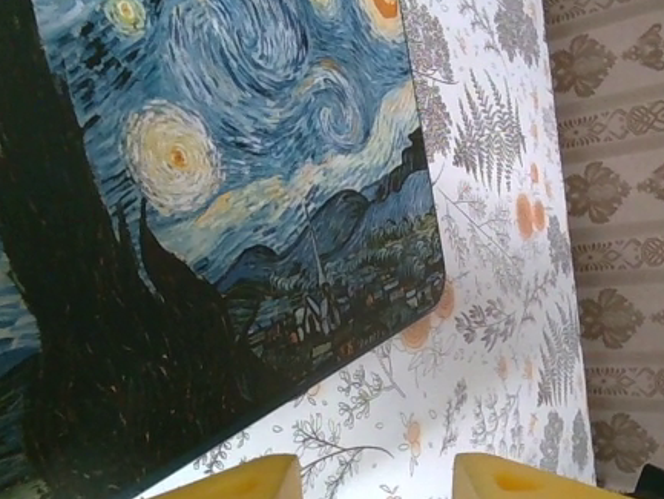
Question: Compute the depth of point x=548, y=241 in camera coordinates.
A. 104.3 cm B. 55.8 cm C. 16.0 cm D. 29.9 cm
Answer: B.

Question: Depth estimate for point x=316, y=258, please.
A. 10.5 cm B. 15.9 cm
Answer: B.

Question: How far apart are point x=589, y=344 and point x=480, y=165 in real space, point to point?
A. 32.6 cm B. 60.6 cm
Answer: A.

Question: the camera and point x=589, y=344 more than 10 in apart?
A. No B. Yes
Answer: B.

